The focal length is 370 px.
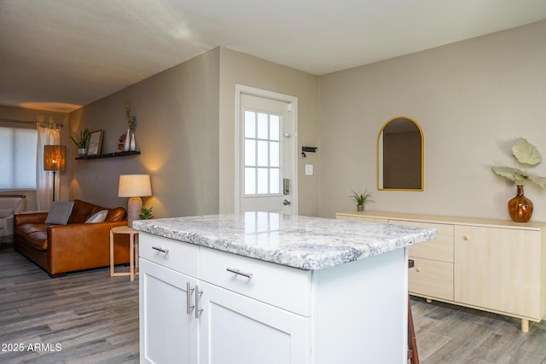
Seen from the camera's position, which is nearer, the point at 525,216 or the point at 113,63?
the point at 525,216

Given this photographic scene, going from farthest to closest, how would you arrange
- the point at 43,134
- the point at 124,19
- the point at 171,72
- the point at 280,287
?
the point at 43,134 → the point at 171,72 → the point at 124,19 → the point at 280,287

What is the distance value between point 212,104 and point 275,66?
919 millimetres

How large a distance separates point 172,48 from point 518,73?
125 inches

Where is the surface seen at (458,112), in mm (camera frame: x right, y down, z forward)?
(1764, -665, 3492)

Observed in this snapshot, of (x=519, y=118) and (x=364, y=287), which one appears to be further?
(x=519, y=118)

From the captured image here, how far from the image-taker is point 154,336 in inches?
70.6

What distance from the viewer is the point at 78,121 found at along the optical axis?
22.5 feet

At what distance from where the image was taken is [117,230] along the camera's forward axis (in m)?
4.17

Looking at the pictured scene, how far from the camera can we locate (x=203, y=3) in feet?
8.92

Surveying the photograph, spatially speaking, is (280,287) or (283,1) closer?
(280,287)

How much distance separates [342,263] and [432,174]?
290cm

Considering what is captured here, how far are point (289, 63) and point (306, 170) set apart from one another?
50.3 inches

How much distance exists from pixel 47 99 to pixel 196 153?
3730 mm

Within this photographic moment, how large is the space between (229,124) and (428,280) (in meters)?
2.38

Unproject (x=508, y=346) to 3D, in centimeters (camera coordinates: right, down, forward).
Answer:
(160, 112, 250)

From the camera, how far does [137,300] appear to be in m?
3.32

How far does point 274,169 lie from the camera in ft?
13.9

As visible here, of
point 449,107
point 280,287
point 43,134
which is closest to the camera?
point 280,287

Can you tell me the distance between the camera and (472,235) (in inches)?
118

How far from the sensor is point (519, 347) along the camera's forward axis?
2.48 m

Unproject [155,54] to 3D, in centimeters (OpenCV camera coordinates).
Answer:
(-123, -134, 384)

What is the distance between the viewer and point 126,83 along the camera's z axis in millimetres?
5059
